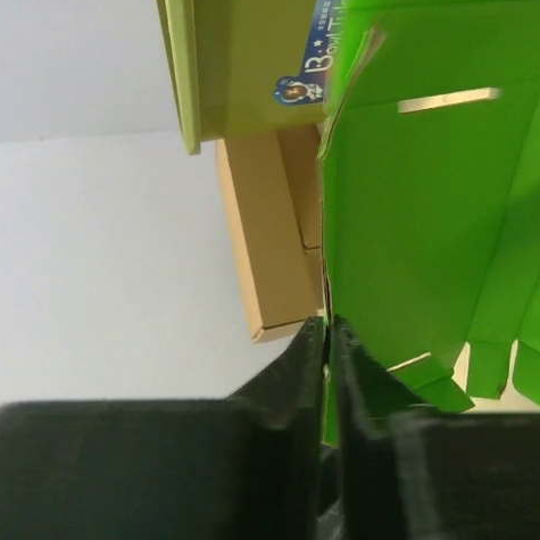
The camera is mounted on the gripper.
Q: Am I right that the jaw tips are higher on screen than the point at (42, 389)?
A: yes
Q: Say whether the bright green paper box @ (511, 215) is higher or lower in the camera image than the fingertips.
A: higher
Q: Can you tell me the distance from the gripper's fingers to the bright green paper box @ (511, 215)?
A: ~10 cm
